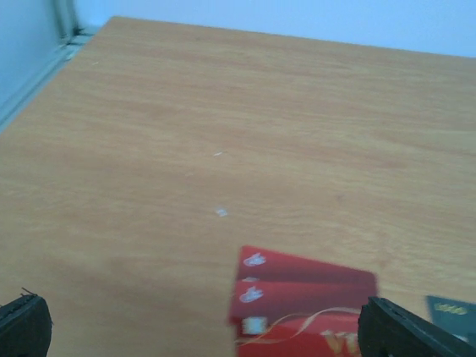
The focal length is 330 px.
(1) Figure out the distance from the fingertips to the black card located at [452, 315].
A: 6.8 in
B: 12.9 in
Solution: A
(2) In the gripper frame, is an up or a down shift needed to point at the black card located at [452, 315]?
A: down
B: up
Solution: A
